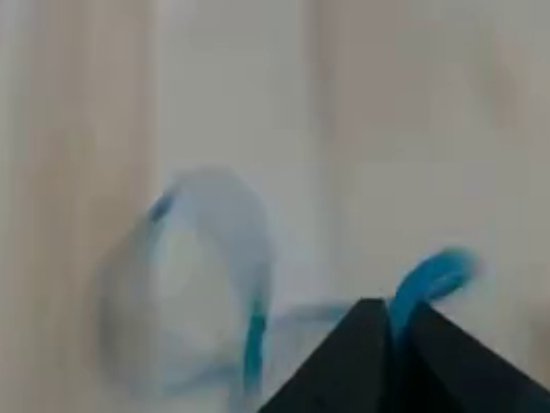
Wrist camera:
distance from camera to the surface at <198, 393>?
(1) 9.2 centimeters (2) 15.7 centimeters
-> (2)
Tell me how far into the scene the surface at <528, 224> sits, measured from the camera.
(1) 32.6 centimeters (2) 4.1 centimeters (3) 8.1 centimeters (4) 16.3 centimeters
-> (4)
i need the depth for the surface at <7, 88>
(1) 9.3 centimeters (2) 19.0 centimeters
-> (2)
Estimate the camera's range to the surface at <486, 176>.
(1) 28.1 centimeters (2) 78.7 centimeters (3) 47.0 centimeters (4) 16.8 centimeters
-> (4)
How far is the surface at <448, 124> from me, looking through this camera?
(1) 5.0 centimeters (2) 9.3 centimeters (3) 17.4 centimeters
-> (3)
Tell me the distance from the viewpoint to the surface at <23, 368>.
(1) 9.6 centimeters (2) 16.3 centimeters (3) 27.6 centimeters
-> (2)
